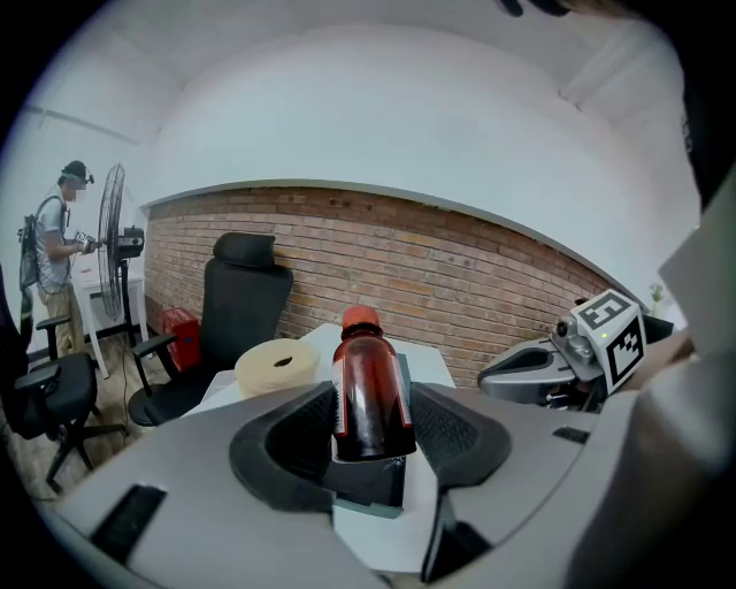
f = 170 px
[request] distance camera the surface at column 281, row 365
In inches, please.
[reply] 14.3 in
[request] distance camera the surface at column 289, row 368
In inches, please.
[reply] 13.5 in
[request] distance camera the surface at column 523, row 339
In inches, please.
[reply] 32.2 in
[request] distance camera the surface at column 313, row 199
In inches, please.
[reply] 33.3 in
